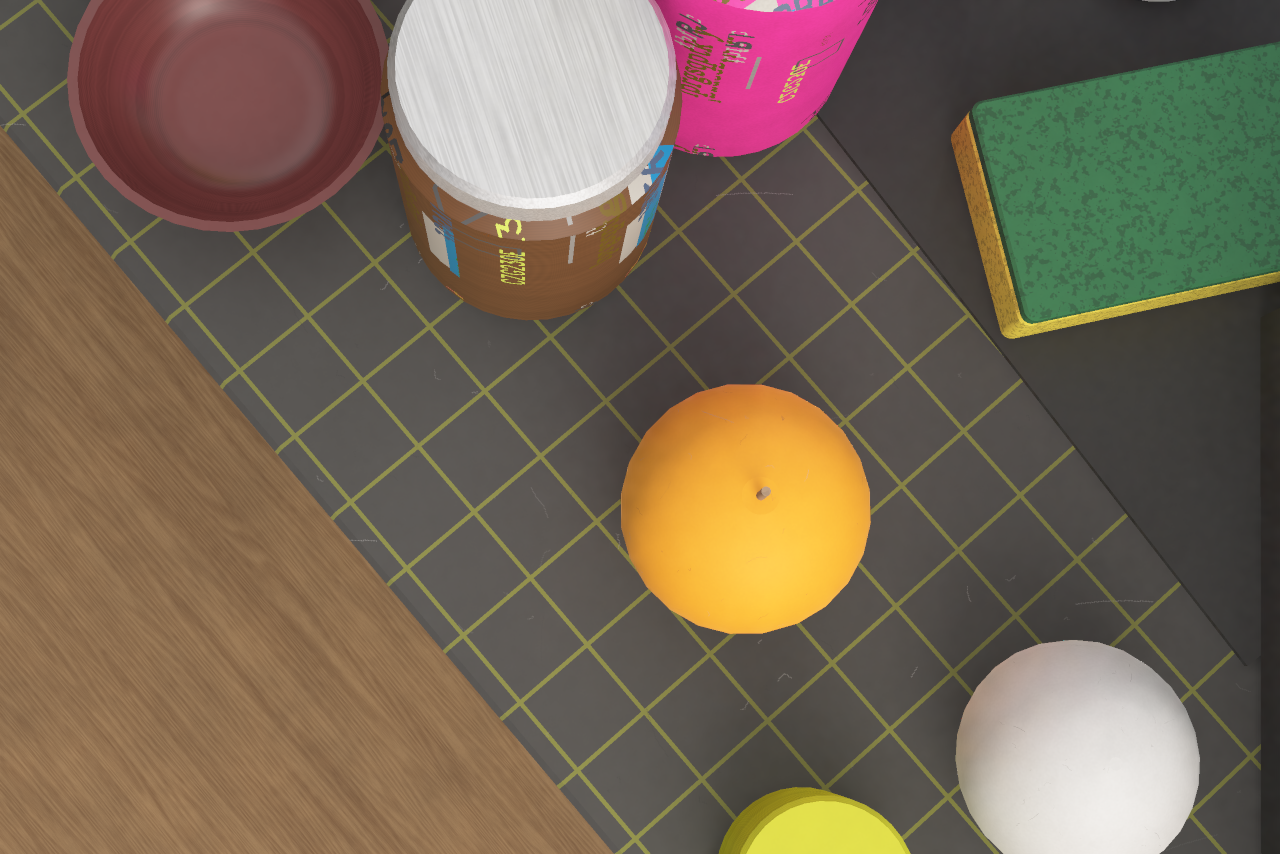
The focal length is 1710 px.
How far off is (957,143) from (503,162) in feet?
0.598

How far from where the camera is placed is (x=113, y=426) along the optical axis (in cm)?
115.4

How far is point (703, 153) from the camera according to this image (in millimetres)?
526

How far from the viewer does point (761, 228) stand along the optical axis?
1.752 feet

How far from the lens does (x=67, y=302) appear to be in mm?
1165

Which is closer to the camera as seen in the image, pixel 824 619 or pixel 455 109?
pixel 455 109

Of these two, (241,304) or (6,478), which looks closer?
(241,304)

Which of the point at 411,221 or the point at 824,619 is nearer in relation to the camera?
the point at 411,221

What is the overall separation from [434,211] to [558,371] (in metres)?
0.101

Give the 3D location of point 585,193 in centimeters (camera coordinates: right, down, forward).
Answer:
(-1.3, -5.6, 41.0)

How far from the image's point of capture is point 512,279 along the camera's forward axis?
469mm

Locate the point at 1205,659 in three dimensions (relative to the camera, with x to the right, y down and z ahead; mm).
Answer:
(173, 71, 523)

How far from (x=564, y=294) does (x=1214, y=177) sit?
0.200m

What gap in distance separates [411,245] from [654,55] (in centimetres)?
13.7

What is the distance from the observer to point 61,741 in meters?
1.120

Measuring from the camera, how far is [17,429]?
1.150 metres

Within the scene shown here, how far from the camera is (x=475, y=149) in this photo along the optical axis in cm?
40.9

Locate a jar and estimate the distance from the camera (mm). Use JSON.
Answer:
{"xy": [531, 144], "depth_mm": 410}
